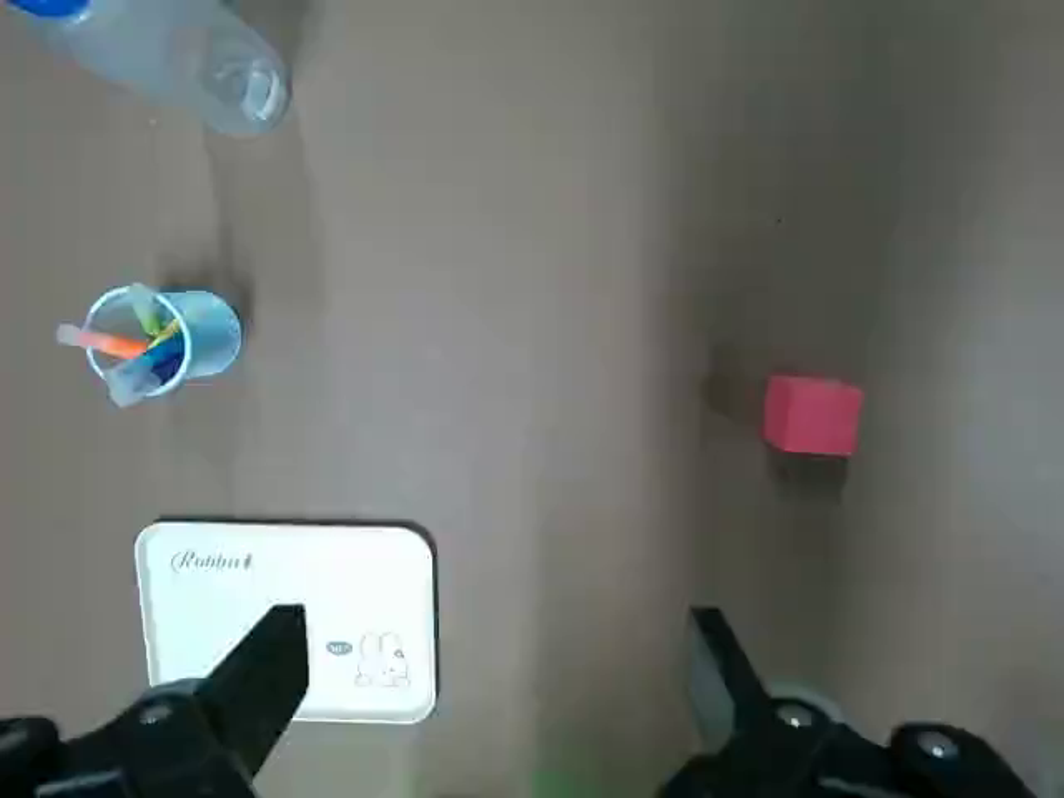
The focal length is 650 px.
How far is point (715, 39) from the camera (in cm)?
56.3
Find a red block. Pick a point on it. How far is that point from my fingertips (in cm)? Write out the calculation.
Where the fingertips would meet: at (500, 617), depth ≈ 15.6 cm
Red block: at (810, 414), depth ≈ 55.7 cm
Forward = object depth − fingertip depth = 55.7 − 15.6 = 40.1 cm
Right of the fingertips ≈ 24.7 cm
Down from the fingertips ≈ -4.5 cm
Distance = √(forward² + right² + down²) = √(40.1² + 24.7² + (-4.5)²) = 47.3 cm
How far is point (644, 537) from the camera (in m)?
0.647
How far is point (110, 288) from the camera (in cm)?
61.8
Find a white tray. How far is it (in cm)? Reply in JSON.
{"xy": [208, 577], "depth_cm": 66.7}
